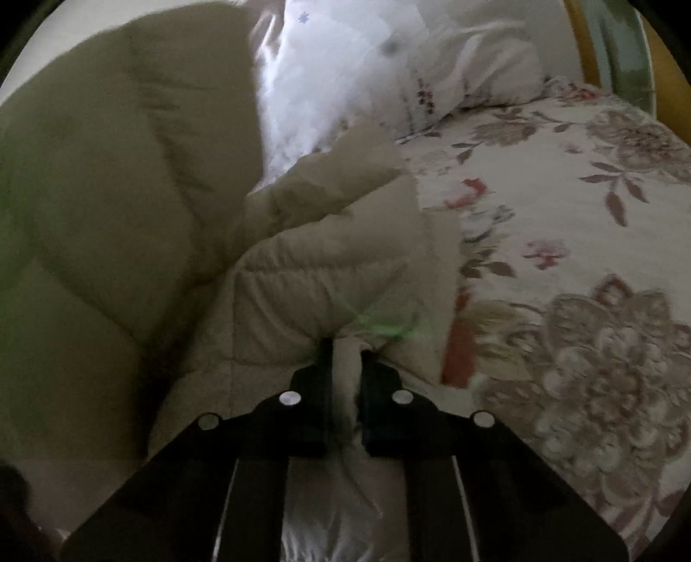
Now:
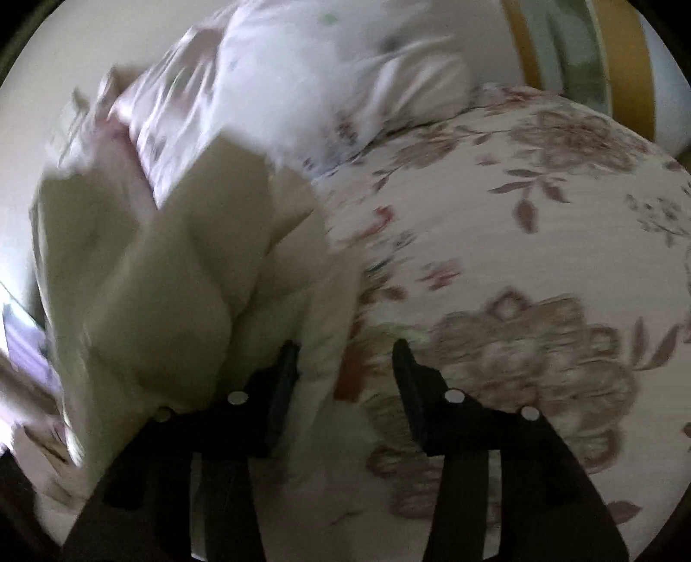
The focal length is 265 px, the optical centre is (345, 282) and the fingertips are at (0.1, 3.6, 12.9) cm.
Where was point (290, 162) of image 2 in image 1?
[364, 124]
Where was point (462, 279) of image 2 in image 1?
[566, 261]
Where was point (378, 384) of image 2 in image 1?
[491, 367]
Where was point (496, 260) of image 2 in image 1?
[596, 246]
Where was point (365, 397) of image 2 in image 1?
[478, 382]
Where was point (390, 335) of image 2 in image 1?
[501, 313]
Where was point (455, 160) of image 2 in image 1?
[539, 144]
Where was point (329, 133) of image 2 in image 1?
[408, 98]
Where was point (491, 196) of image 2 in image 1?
[580, 184]
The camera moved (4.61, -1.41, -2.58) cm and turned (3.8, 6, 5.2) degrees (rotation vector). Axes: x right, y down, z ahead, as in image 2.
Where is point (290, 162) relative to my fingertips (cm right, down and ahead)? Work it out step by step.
Same point in image 1: (364, 124)
Lens distortion: too large to triangulate
Depth by eye ≈ 30.8 cm
Right of the camera ≈ -6.9 cm
Down from the camera ≈ -15.2 cm
Offset = (right, down, depth) - fingertips = (-6.9, -15.2, 30.8) - (0.1, 3.6, 12.9) = (-7.0, -18.8, 17.9) cm
Between the fingers? no
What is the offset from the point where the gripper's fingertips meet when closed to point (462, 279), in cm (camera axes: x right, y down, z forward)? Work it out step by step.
Same point in image 1: (566, 261)
Lens distortion: too large to triangulate
Depth by eye ≈ 15.7 cm
Right of the camera ≈ 7.4 cm
Down from the camera ≈ -0.2 cm
Offset = (right, down, depth) - fingertips = (7.4, -0.2, 15.7) - (0.1, 3.6, 12.9) = (7.3, -3.8, 2.8) cm
Between the fingers? no
